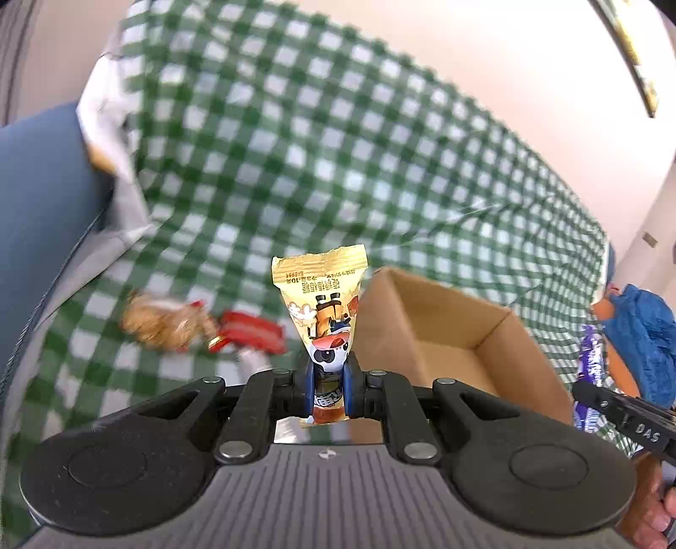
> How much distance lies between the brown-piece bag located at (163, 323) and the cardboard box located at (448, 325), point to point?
Roughly 39.7 centimetres.
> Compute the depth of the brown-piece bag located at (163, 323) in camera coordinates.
Roughly 27.6 centimetres.
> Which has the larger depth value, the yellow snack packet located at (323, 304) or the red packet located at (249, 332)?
The red packet.
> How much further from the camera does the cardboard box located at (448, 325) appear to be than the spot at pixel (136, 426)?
Roughly 40.3 centimetres.
